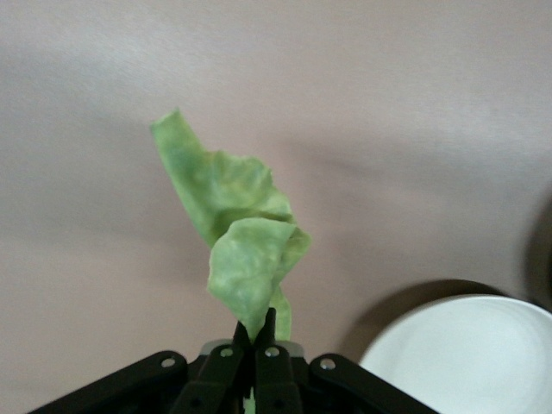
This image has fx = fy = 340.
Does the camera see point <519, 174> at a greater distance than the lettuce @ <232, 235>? yes
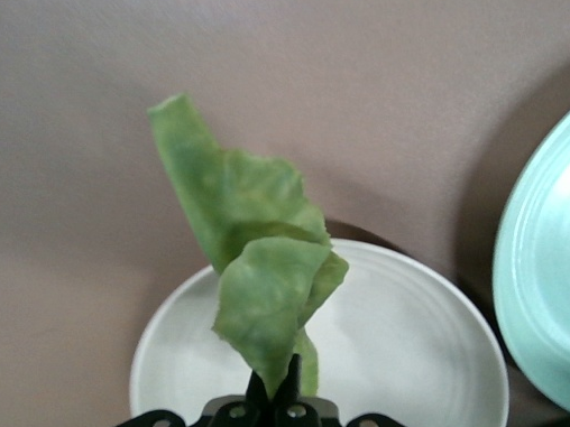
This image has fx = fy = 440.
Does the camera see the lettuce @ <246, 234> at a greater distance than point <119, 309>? no
